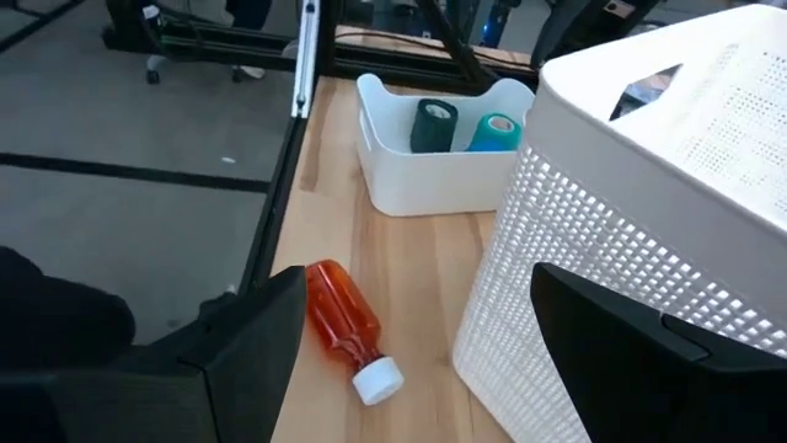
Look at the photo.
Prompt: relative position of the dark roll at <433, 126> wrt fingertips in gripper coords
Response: Right 34 mm, up 0 mm and forward 338 mm

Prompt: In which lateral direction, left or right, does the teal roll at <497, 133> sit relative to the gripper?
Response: Right

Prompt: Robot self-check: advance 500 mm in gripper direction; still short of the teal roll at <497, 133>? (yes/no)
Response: No

